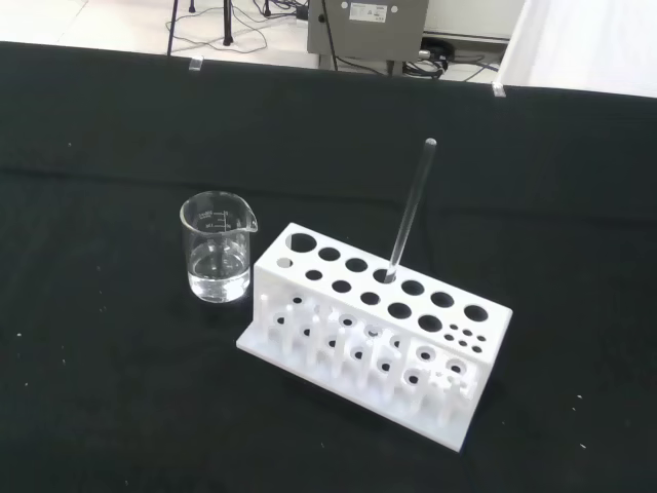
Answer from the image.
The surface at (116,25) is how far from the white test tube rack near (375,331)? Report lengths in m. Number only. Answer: 2.585
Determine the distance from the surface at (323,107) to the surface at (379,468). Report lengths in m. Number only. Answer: 0.592
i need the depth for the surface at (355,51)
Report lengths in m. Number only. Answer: 2.468
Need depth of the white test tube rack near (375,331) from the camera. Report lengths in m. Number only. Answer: 0.553
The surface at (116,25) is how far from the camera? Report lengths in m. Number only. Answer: 2.719
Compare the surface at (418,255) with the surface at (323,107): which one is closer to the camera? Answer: surface at (418,255)
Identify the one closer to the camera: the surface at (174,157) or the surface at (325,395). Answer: surface at (325,395)
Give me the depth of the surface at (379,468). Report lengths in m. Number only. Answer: 0.536
